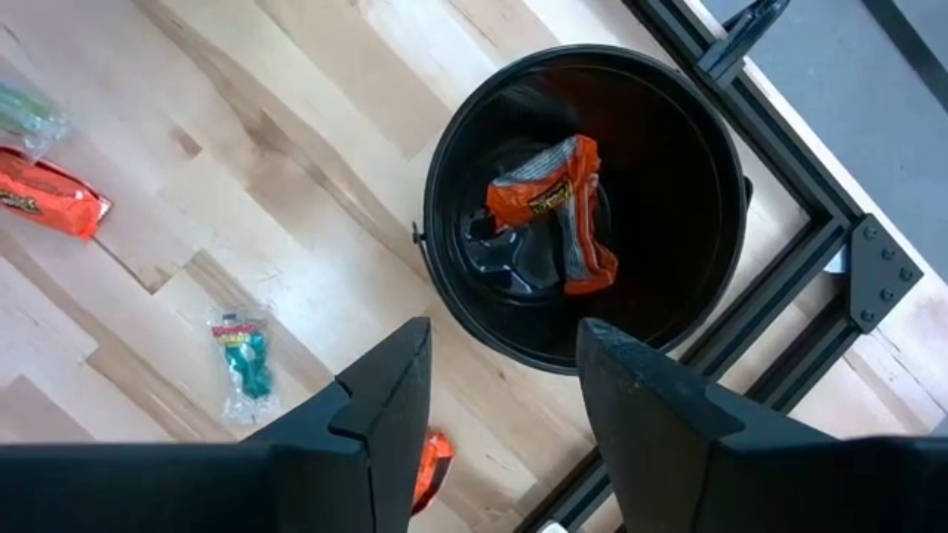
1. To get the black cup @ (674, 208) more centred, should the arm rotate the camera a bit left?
no
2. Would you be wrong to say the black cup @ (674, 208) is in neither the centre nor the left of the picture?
no
